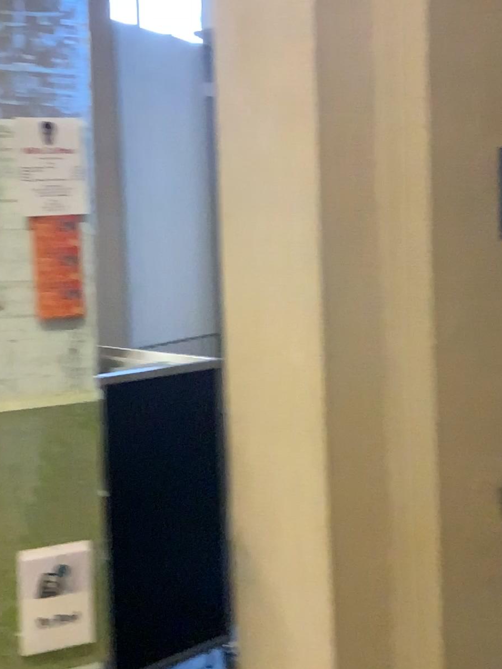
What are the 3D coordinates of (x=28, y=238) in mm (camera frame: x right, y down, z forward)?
(-486, -209, 1902)

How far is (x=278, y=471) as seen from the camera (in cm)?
247

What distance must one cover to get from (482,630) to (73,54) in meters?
1.66

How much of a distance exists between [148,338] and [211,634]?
135 centimetres

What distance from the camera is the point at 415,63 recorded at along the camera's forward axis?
6.91 ft

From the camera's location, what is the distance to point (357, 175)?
2.16m

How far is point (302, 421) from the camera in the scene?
233cm

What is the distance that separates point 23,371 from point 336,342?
0.76 meters

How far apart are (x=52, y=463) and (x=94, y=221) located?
227 centimetres

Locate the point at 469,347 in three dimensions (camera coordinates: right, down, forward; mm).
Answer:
(522, 28, 2156)

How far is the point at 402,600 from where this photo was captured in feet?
7.56

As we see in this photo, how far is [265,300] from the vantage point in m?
2.43

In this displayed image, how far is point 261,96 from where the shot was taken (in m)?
2.33

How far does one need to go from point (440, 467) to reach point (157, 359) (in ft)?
4.67

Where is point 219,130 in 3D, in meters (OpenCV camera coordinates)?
(-0.09, -0.56, 2.39)

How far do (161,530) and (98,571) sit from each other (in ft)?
3.50

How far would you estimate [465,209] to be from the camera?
2117 mm

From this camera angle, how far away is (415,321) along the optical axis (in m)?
2.23
